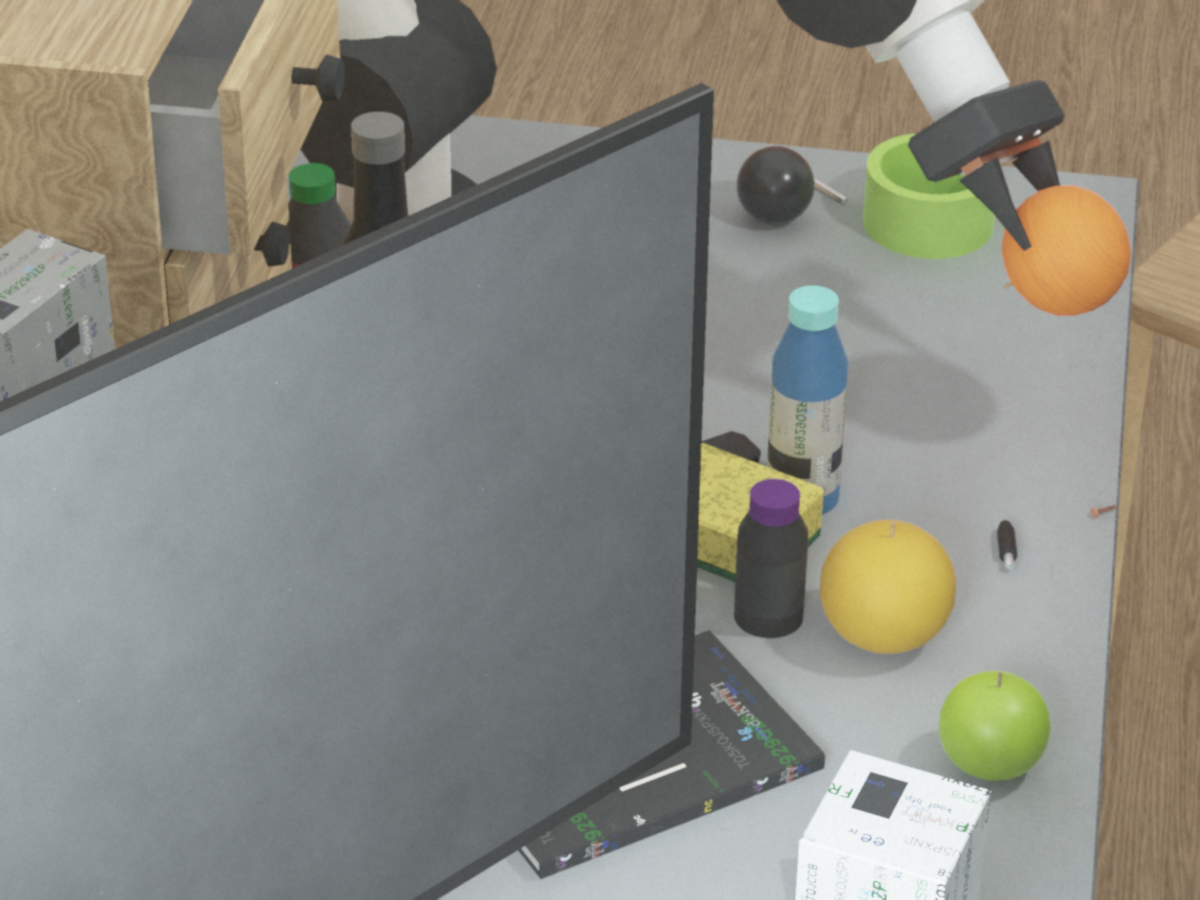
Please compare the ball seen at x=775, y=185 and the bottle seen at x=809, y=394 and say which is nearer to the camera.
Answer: bottle
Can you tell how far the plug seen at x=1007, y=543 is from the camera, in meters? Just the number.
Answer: 1.94
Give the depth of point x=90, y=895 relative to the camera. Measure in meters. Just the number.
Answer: 1.32
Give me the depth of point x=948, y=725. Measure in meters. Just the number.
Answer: 1.76
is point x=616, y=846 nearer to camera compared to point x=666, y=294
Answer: No.
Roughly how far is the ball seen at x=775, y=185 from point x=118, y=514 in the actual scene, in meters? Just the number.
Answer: 1.07
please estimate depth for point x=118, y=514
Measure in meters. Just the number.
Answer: 1.22
